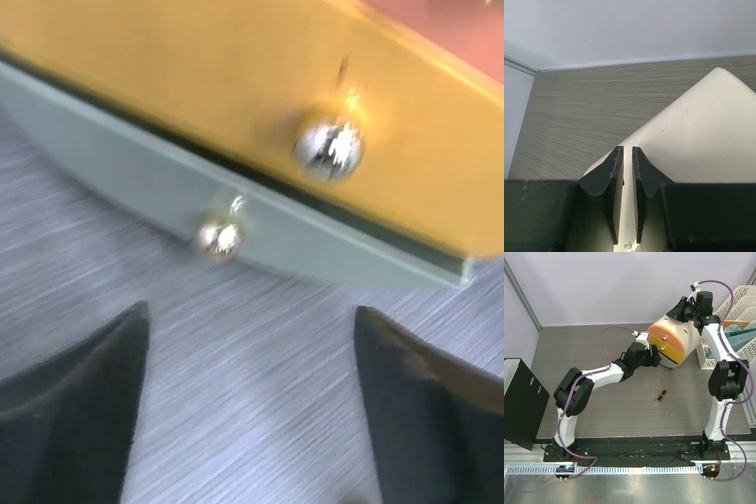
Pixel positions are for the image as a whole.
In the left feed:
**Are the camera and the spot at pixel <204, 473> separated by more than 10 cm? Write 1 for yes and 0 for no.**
1

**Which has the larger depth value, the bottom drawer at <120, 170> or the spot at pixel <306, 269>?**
The spot at pixel <306, 269> is the farther one.

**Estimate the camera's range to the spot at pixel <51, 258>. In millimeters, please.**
236 mm, roughly.

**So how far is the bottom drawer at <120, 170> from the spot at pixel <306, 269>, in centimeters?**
Looks like 10.3 cm.

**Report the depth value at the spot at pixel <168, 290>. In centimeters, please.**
Roughly 25.5 cm.

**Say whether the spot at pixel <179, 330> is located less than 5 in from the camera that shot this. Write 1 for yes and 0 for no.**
0

